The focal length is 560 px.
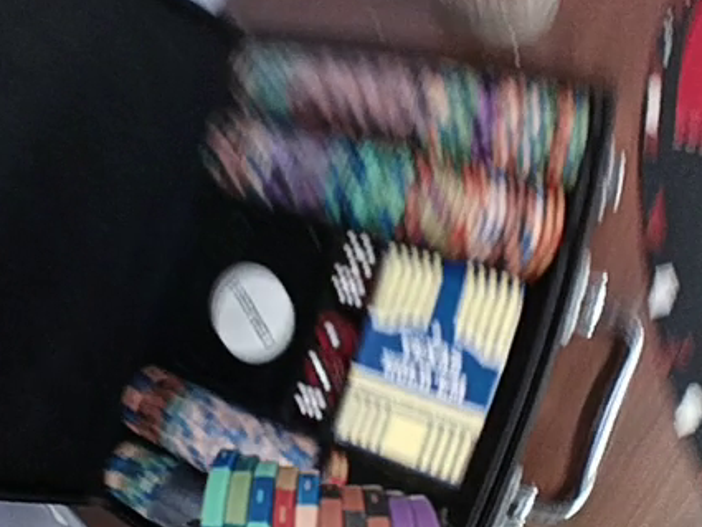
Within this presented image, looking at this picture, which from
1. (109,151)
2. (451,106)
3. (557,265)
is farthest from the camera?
(109,151)

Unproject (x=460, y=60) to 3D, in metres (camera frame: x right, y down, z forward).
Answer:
(0.062, -0.114, 0.295)

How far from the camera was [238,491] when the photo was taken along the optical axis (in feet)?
0.258

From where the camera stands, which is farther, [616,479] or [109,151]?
[109,151]

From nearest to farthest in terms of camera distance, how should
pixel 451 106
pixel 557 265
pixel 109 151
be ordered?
pixel 557 265 < pixel 451 106 < pixel 109 151

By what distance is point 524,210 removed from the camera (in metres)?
0.232

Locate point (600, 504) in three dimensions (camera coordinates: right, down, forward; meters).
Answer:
(0.121, 0.115, 0.233)

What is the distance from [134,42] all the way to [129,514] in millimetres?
258

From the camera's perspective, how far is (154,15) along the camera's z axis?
26.5 centimetres

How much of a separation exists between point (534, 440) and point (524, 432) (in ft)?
0.105

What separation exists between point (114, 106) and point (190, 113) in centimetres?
4.8

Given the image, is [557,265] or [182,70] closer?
[557,265]

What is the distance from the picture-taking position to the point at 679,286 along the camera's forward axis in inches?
9.34

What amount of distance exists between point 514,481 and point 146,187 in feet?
0.786

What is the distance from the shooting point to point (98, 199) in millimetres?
269

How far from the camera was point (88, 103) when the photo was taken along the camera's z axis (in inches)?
9.94

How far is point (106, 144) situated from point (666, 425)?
0.312 metres

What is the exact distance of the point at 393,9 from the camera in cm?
31.4

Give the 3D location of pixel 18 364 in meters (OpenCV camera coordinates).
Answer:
(-0.172, 0.053, 0.250)

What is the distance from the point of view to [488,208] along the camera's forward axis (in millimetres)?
236

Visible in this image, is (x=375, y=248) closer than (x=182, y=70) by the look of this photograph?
Yes

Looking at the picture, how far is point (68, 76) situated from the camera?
0.240 meters

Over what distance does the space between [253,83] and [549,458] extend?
243mm
